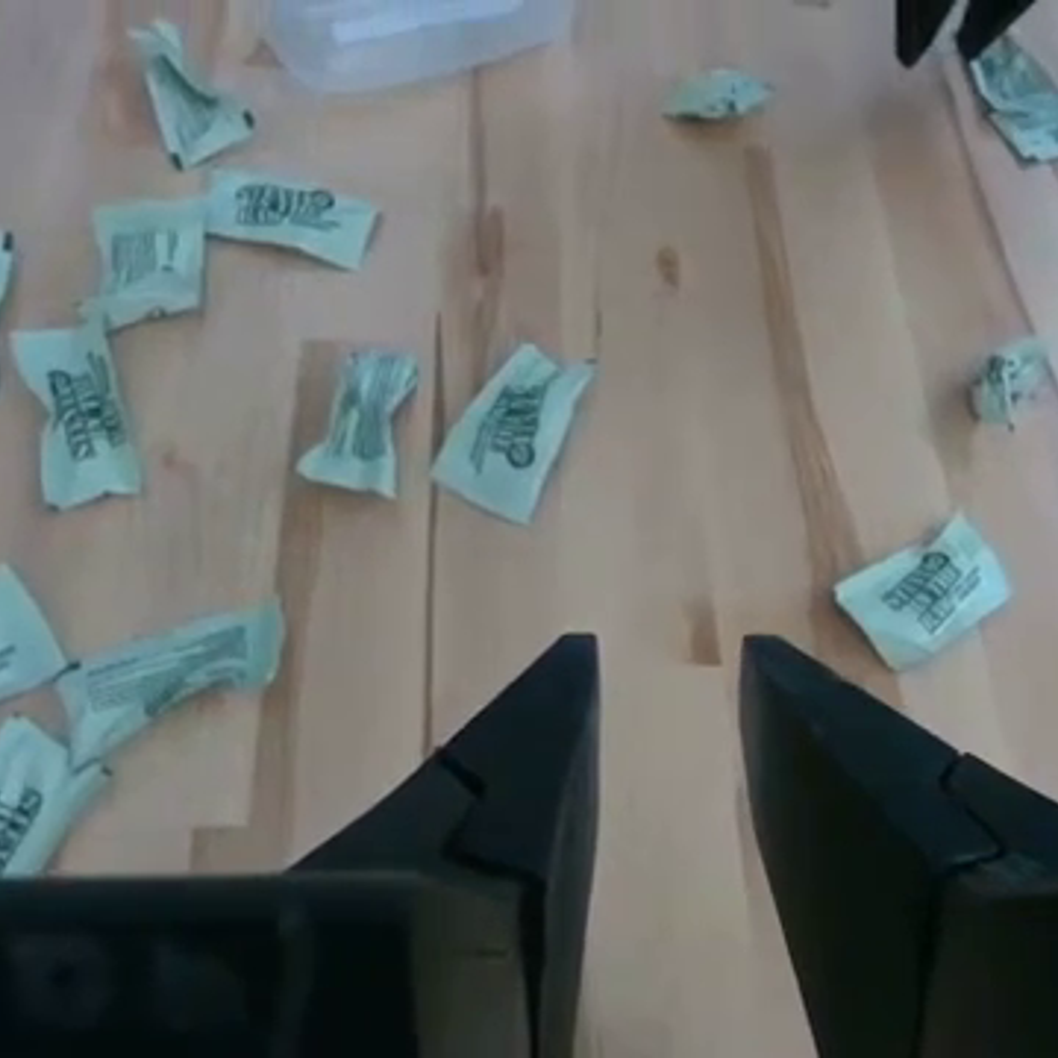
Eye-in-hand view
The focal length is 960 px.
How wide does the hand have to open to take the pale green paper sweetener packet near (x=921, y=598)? ~1.3 in
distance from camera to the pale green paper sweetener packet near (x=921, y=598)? ~12.0 in
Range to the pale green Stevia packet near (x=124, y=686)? ~10.0 in
